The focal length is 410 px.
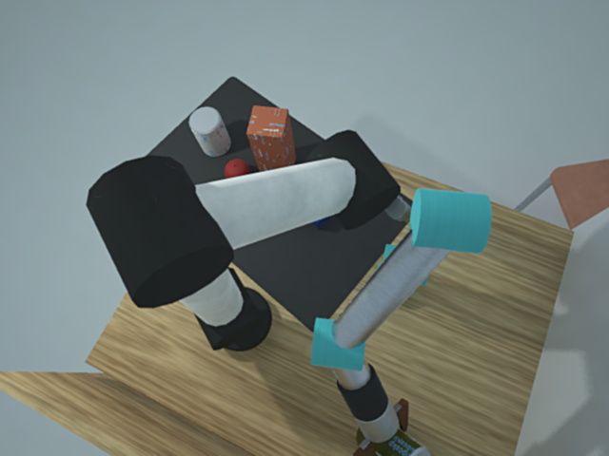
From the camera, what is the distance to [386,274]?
1.688ft

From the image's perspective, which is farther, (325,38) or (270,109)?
(325,38)

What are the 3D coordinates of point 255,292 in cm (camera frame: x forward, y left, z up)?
(87.6, 10.4, -13.7)

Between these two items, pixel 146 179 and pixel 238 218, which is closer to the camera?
pixel 146 179

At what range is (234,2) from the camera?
246.9cm

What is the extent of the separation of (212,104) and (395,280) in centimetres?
78.8

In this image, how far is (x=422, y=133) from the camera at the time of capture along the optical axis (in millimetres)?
2087

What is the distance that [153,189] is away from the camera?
0.37m

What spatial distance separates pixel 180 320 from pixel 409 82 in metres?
1.83

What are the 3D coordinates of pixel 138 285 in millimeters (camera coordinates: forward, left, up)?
(345, 139, -48)

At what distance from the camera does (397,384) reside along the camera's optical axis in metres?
0.83

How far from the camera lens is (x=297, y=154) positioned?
1023 millimetres

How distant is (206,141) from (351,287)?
18.66 inches

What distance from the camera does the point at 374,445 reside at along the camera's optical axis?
705mm

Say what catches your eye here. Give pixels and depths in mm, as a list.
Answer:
- box [271, 138]: 821 mm
- can [210, 131]: 934 mm

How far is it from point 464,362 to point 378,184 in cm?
48.9

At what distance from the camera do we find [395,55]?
226.3 cm

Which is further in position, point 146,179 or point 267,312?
point 267,312
